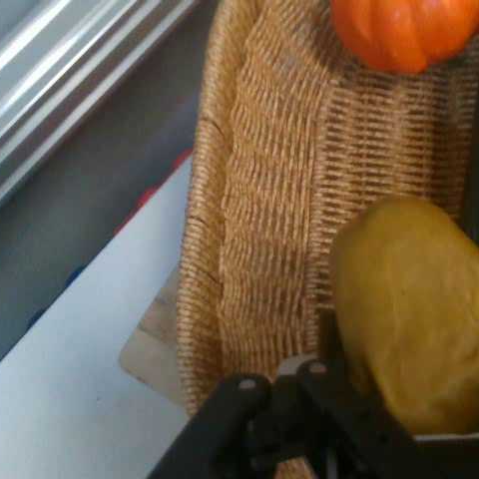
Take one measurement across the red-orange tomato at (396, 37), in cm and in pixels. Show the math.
Physical size ≈ 6.4 cm
Edge pixels: (339, 37), (470, 37)
Apparent size = 470 − 339 = 131 px
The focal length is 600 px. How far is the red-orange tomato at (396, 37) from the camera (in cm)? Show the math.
Depth = focal length × physical size / apparent size = 600 × 6.4 / 131 = 29.3 cm
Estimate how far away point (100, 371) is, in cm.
30.3
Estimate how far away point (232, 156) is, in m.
0.305
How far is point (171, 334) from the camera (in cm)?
30.4
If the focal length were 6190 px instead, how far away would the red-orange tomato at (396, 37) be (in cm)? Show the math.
Depth = focal length × physical size / apparent size = 6190 × 6.4 / 131 = 302.4 cm
